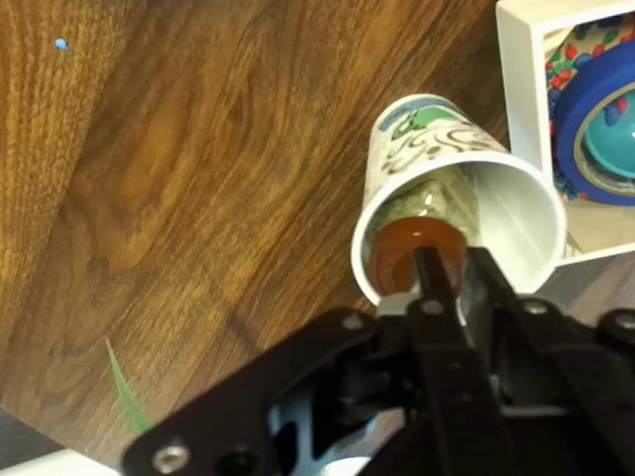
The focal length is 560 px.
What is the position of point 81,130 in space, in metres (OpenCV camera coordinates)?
(-0.133, -0.061, 0.323)

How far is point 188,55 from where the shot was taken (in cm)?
29.9

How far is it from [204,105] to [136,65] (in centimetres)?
4.0

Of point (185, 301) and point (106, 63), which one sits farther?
point (185, 301)

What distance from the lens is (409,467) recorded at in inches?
3.30

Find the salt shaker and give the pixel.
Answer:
(409, 243)

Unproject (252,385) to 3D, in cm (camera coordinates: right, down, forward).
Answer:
(-1.1, 2.6, 10.1)

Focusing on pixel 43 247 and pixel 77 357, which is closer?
pixel 43 247

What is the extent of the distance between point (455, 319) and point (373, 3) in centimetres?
21.3

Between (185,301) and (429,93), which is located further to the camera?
(185,301)

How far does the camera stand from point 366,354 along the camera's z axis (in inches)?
4.62

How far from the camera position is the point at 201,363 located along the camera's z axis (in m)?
0.423

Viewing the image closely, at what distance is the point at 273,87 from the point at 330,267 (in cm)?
12.8

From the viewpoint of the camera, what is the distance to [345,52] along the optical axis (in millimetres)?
297

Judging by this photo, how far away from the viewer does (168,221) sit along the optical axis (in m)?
0.355

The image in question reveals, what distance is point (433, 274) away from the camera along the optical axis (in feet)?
0.481

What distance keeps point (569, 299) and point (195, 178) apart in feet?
0.895

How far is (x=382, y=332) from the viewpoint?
0.126 meters

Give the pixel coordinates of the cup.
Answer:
[424, 138]
